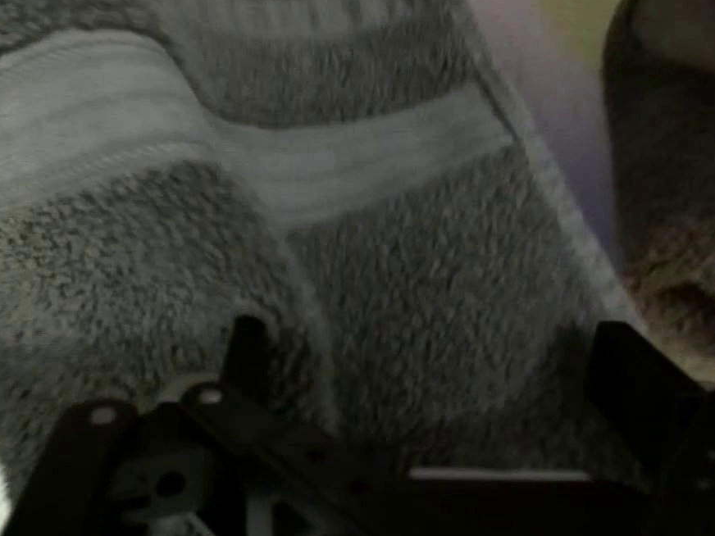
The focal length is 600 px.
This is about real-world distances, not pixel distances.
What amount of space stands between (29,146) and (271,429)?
0.111 m

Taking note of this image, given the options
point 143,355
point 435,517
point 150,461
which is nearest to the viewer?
point 435,517

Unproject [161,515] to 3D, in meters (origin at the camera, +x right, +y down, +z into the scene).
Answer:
(-0.037, 0.047, 0.112)

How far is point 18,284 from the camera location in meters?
0.146

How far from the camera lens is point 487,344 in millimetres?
169

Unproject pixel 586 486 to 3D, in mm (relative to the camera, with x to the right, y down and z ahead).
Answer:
(36, 34, 97)

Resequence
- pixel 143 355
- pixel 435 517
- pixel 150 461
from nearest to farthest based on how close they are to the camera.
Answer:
pixel 435 517, pixel 150 461, pixel 143 355

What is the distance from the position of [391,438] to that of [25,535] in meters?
0.096

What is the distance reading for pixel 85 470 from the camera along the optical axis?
0.091 m

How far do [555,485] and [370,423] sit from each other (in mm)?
68

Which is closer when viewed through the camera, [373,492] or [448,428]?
[373,492]

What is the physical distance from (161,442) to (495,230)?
0.117 metres

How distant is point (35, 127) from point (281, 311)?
0.083 metres

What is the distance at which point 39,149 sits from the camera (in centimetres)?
15.6

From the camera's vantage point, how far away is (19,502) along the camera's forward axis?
0.275ft

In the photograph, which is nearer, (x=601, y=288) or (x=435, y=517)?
(x=435, y=517)

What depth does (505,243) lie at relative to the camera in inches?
7.19

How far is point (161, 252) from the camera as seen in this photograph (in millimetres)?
154

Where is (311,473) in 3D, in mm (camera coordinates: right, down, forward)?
(-7, 30, 87)

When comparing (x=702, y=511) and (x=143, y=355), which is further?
(x=143, y=355)

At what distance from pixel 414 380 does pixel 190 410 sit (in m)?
0.072

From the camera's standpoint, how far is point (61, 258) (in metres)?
0.149

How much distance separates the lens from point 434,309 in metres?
0.173
